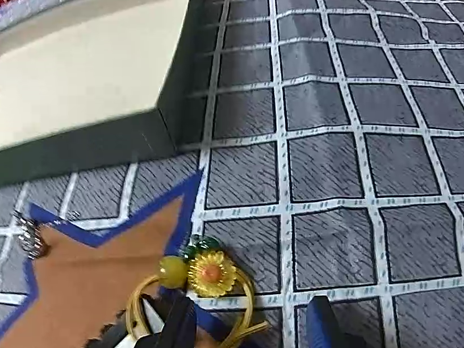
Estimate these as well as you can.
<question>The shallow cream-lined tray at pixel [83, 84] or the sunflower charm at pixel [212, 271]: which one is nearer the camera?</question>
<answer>the sunflower charm</answer>
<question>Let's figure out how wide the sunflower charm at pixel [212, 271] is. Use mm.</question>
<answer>20 mm</answer>
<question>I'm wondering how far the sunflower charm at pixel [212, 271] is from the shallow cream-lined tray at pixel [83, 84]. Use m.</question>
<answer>0.18 m</answer>
